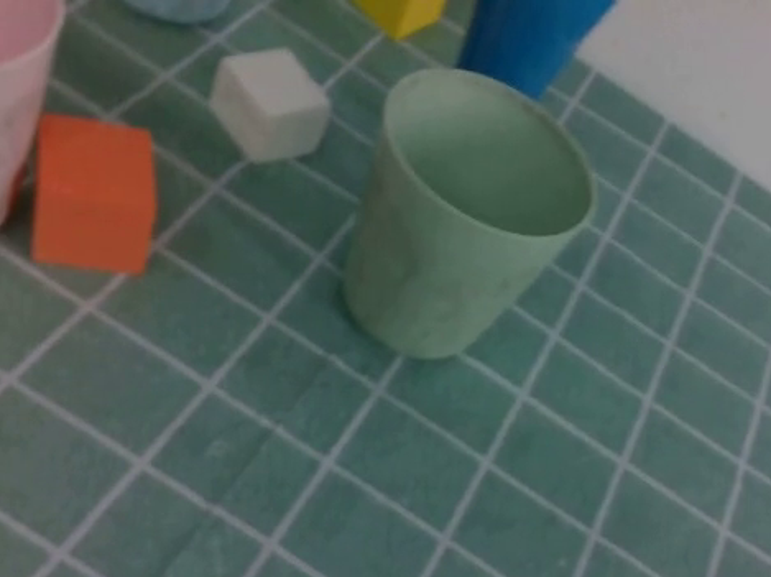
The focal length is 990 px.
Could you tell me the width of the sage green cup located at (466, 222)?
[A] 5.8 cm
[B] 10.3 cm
[B]
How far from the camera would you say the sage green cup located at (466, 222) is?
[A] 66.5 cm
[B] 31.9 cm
[B]
